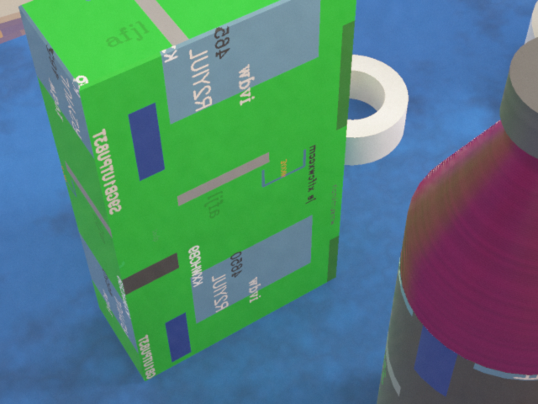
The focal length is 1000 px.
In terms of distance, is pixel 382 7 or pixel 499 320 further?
pixel 382 7

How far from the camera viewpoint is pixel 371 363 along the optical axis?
15.54 inches

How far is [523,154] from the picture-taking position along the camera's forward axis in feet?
0.758

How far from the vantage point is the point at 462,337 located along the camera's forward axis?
0.260 m

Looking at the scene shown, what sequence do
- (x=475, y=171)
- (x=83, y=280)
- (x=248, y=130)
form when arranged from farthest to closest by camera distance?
(x=83, y=280), (x=248, y=130), (x=475, y=171)

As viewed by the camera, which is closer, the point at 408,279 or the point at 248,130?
the point at 408,279

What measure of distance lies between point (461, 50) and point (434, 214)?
26.4cm

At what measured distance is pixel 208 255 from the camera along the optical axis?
0.353 metres

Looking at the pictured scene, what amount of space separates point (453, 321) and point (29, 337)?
0.677 ft

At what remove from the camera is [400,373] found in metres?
0.304

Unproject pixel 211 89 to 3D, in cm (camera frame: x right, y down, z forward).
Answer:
(-1.7, -3.3, 29.3)

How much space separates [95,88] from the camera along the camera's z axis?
26.7 centimetres

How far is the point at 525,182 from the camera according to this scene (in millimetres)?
234

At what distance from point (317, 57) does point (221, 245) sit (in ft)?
0.264

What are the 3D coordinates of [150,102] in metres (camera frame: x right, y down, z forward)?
(-0.034, -0.028, 0.282)

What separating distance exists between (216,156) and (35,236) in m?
0.148

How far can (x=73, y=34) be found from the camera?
0.276 metres
